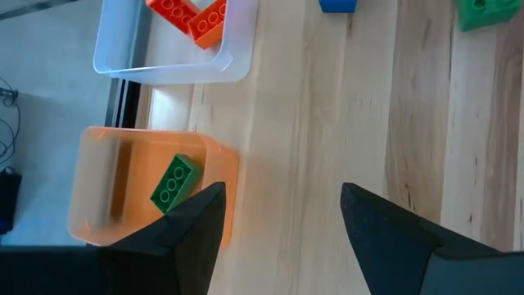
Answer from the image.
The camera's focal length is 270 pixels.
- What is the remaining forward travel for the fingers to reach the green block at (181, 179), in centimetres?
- 16.7 centimetres.
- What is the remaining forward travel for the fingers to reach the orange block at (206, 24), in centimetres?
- 23.4 centimetres.
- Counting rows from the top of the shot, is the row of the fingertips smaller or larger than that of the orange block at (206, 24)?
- Larger.
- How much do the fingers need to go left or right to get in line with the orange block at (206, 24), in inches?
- 3.0 inches left.
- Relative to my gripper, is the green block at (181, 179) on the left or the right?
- Left.
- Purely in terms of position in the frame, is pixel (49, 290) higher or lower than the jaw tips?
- Lower.
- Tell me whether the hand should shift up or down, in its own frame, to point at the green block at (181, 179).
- Down.
